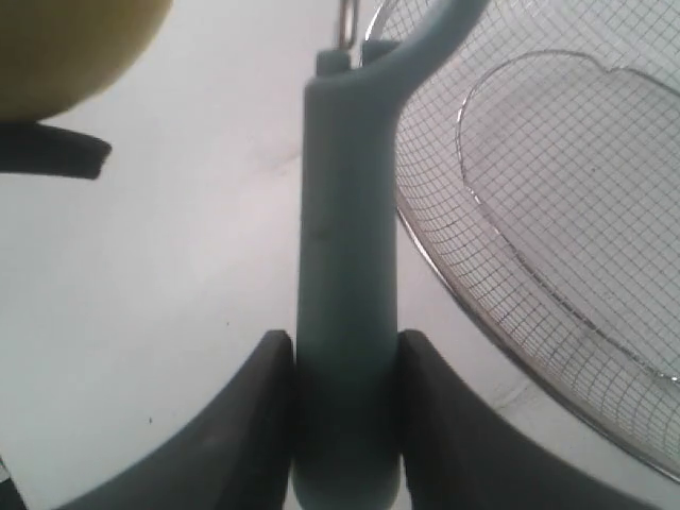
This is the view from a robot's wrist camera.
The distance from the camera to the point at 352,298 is 10 cm.
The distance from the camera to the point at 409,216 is 24 cm.
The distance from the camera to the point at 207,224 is 32 cm.
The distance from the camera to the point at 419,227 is 23 cm.
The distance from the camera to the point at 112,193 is 34 cm.
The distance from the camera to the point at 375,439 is 10 cm.
